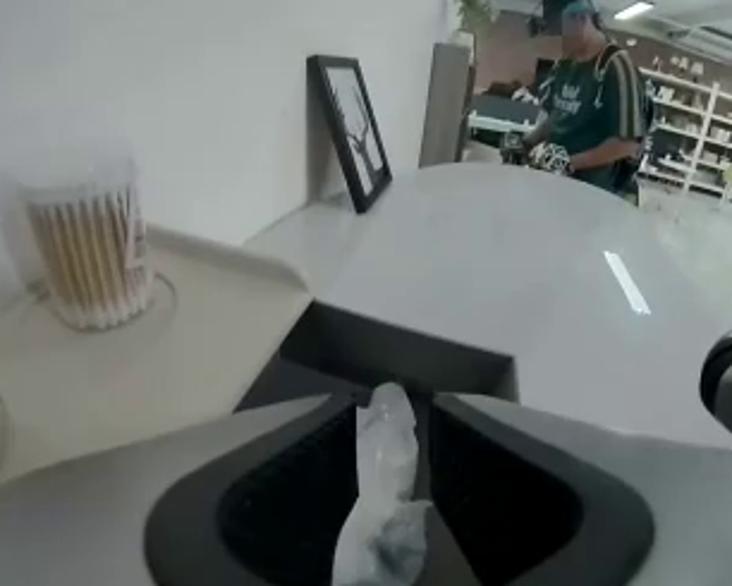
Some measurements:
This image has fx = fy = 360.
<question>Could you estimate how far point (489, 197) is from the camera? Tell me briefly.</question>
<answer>Point (489, 197) appears at a camera distance of 576 millimetres.</answer>
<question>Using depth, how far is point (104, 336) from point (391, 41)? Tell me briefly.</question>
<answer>The distance of point (104, 336) from point (391, 41) is about 737 millimetres.</answer>
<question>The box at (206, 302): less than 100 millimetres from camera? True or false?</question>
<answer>False</answer>
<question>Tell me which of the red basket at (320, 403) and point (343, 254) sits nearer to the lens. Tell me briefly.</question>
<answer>This image doesn't seem to have a red basket in it.</answer>
